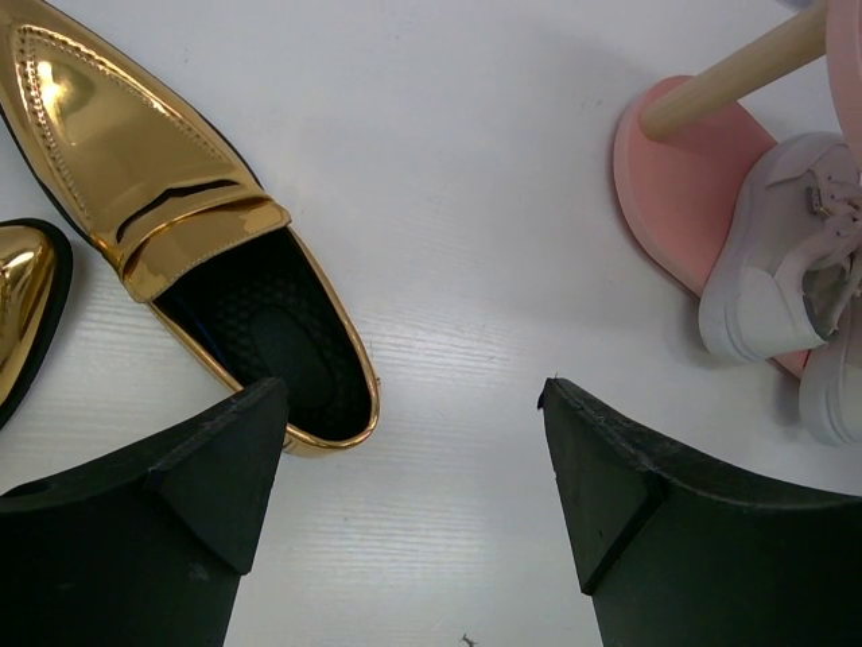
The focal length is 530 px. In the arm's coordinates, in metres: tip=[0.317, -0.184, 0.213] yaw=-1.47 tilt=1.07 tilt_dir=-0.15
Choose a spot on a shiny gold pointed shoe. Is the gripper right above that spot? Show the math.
Shiny gold pointed shoe: pixel (204, 258)
Going straight down, the gripper lands at: (308, 395)
Gap right in the picture: about -0.057 m
Gap up in the picture: about 0.059 m
Picture right, in the arm's axes = (cos(yaw), sin(yaw)) = (cos(-1.47), sin(-1.47)) = (0.101, -0.995)
Picture up, in the arm's axes = (-sin(yaw), cos(yaw)) = (0.995, 0.101)
Move = gap right * picture right + gap up * picture up = -0.057 * (0.101, -0.995) + 0.059 * (0.995, 0.101) = (0.053, 0.063) m
Goal = tip + move = (0.317, -0.184) + (0.053, 0.063) = (0.370, -0.121) m
Length of the move = sqrt(0.053^2 + 0.063^2) = 0.082 m
Lined up (within 0.02 m)? 0.082 >= 0.02, so no
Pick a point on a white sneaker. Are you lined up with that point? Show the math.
White sneaker: pixel (781, 258)
Going straight down, the gripper lands at: (308, 395)
Gap right in the picture: about 0.341 m
Gap up in the picture: about 0.099 m
Picture right, in the arm's axes = (cos(yaw), sin(yaw)) = (cos(-1.47), sin(-1.47)) = (0.101, -0.995)
Picture up, in the arm's axes = (-sin(yaw), cos(yaw)) = (0.995, 0.101)
Move = gap right * picture right + gap up * picture up = 0.341 * (0.101, -0.995) + 0.099 * (0.995, 0.101) = (0.133, -0.329) m
Goal = tip + move = (0.317, -0.184) + (0.133, -0.329) = (0.450, -0.513) m
Length of the move = sqrt(0.133^2 + (-0.329)^2) = 0.355 m
Lined up (within 0.02 m)? 0.355 >= 0.02, so no
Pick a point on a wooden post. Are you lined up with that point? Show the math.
Wooden post: pixel (734, 69)
Going straight down, the gripper lands at: (308, 395)
Gap right in the picture: about 0.259 m
Gap up in the picture: about 0.212 m
Picture right, in the arm's axes = (cos(yaw), sin(yaw)) = (cos(-1.47), sin(-1.47)) = (0.101, -0.995)
Picture up, in the arm's axes = (-sin(yaw), cos(yaw)) = (0.995, 0.101)
Move = gap right * picture right + gap up * picture up = 0.259 * (0.101, -0.995) + 0.212 * (0.995, 0.101) = (0.237, -0.236) m
Goal = tip + move = (0.317, -0.184) + (0.237, -0.236) = (0.554, -0.420) m
Length of the move = sqrt(0.237^2 + (-0.236)^2) = 0.334 m
Lined up (within 0.02 m)? 0.334 >= 0.02, so no
